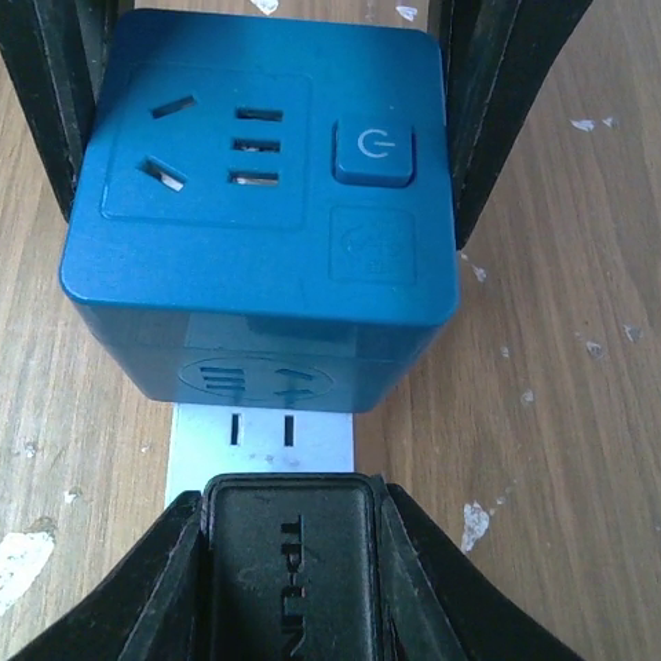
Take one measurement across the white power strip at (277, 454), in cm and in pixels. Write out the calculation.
Real span ≈ 4.2 cm
Opposite edges: (170, 454), (353, 454)
Apparent span = 353 - 170 = 183 px
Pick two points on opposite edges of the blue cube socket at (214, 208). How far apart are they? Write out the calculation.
Real span ≈ 5.7 cm
Opposite edges: (76, 199), (453, 226)
Apparent span = sqrt((453 - 76)^2 + (226 - 199)^2) = 378 px
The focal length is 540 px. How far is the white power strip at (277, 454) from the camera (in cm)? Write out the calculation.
Distance from the camera = focal length * real span / apparent span = 540 * 4.2 / 183 = 12.4 cm
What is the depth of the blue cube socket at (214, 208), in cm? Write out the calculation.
Distance from the camera = focal length * real span / apparent span = 540 * 5.7 / 378 = 8.1 cm
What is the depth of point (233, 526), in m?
0.08
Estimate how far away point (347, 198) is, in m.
0.08
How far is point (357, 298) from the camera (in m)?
0.08
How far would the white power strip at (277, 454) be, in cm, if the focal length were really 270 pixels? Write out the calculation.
Distance from the camera = focal length * real span / apparent span = 270 * 4.2 / 183 = 6.2 cm
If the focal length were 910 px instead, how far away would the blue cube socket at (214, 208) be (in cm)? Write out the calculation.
Distance from the camera = focal length * real span / apparent span = 910 * 5.7 / 378 = 13.7 cm
